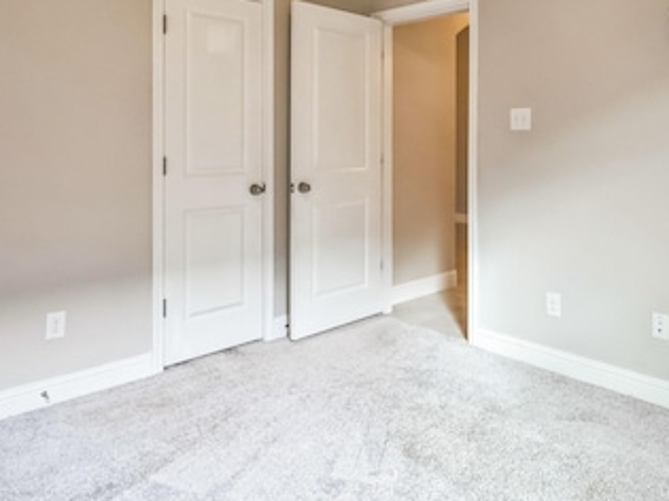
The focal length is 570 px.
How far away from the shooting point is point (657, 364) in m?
2.59

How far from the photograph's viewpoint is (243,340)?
11.3 ft

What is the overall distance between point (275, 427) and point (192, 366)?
2.82 ft

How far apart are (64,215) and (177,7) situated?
1.19 m

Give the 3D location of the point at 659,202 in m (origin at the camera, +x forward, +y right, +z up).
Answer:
(2.46, 1.48, 0.22)

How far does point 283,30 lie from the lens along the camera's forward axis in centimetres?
333

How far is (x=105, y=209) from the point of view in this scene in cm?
282

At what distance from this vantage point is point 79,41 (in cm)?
265

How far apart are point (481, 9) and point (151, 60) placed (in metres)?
1.80

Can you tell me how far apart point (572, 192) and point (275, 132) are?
173cm

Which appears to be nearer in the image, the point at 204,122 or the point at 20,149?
the point at 20,149

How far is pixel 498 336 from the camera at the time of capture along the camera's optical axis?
325cm

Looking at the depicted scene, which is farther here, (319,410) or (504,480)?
(319,410)

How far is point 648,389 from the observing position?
2.62 meters

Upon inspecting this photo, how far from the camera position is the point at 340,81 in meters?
3.54

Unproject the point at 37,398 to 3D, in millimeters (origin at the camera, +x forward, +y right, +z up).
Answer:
(2741, -1322, -642)

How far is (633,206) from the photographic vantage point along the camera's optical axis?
255cm

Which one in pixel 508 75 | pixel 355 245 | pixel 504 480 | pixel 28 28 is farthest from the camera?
pixel 355 245

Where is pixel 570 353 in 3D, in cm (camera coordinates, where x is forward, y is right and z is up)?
(292, 123, -52)

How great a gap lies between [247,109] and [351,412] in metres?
1.75

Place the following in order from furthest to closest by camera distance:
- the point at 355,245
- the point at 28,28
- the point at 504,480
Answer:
the point at 355,245 > the point at 28,28 > the point at 504,480

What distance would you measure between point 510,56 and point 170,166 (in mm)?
1914

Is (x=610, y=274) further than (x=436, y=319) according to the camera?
No
